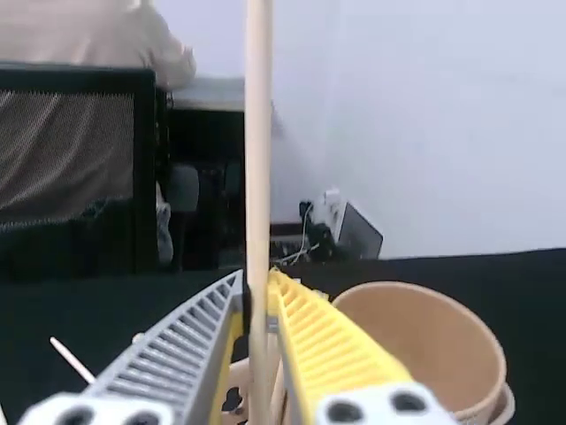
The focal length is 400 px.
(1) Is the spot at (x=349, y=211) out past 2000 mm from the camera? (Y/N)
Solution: N
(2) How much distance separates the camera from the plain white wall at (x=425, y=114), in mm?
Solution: About 968 mm from the camera.
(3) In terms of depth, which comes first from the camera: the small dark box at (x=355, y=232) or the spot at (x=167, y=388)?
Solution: The spot at (x=167, y=388), by the look of it.
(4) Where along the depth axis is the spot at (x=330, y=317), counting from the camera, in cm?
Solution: Close to 10.3 cm.
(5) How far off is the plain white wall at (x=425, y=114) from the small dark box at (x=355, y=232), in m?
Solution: ~0.502 m
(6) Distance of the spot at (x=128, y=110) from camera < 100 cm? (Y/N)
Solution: Y
